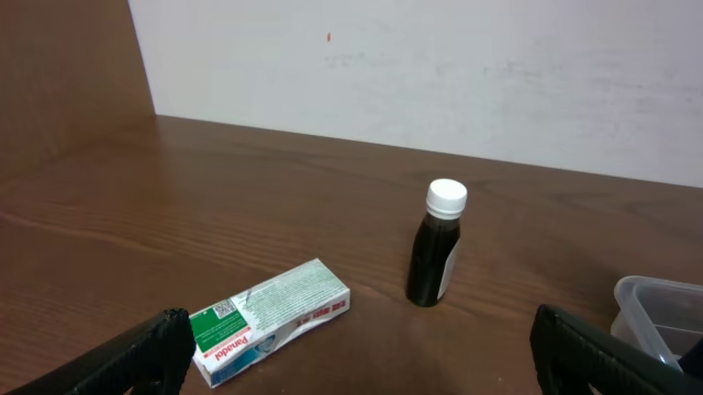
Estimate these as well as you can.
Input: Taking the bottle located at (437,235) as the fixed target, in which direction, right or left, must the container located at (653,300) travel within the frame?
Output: Left.
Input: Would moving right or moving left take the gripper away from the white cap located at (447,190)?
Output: Left.
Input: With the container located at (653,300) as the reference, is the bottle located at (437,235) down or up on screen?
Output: Up.
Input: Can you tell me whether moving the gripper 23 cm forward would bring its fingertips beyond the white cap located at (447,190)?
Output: Yes.
